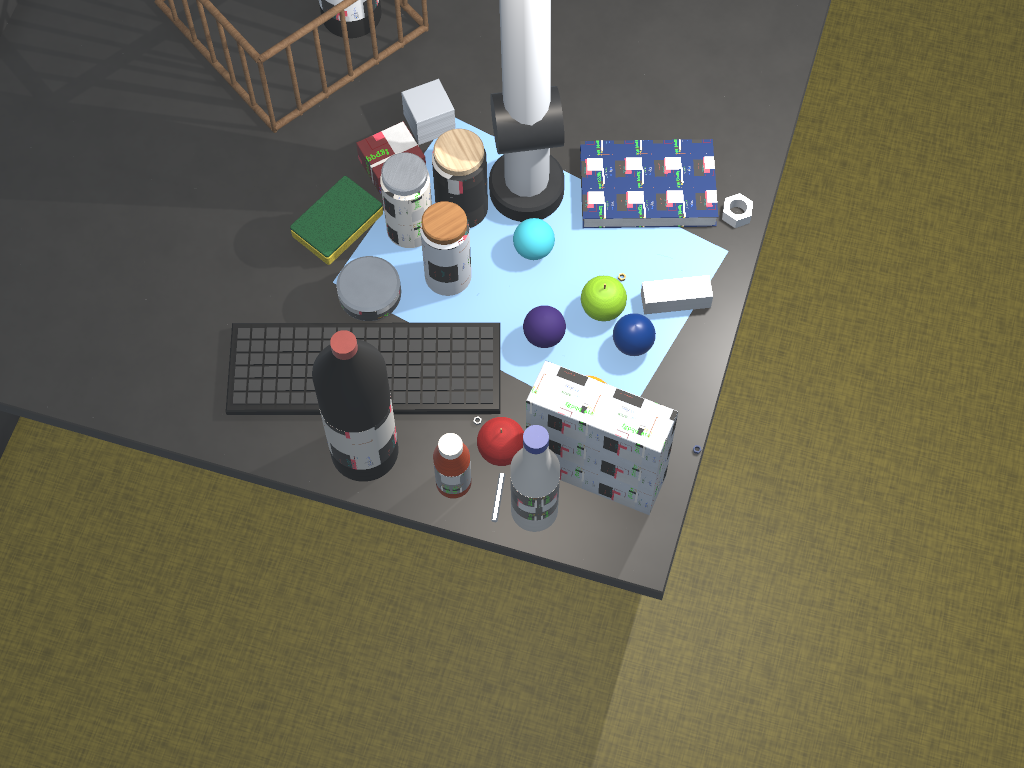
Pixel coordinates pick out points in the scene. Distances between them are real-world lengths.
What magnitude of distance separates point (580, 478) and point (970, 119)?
1421mm

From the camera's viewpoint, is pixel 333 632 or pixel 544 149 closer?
pixel 544 149

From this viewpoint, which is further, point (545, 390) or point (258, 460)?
point (258, 460)

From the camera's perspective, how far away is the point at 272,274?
2.44 m

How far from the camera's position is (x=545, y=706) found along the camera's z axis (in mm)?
2838

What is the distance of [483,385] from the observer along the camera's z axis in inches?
92.44

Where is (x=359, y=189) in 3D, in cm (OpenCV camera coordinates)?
(-21.0, -26.7, 246.6)

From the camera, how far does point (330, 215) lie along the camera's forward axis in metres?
2.45

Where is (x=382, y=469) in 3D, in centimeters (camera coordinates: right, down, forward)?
(-16.6, 10.9, 229.4)

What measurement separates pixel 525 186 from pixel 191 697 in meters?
1.02

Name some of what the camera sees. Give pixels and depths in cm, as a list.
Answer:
- ball (634,334): 233.8 cm

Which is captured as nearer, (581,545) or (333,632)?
(581,545)

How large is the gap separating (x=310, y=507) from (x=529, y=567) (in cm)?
37.9

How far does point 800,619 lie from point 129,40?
1379 mm

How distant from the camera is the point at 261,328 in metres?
2.38

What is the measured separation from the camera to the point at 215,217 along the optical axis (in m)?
2.48

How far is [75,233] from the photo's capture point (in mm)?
2469

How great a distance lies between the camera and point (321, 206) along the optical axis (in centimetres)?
245.5
